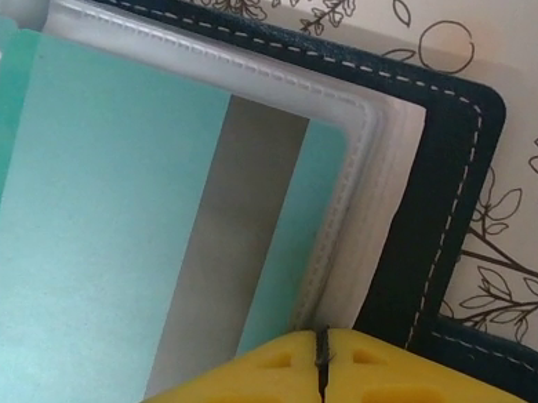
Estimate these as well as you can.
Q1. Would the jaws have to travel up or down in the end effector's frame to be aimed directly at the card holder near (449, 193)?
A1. up

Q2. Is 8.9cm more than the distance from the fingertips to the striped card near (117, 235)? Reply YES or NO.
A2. YES

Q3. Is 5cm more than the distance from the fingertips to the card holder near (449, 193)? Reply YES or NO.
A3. YES

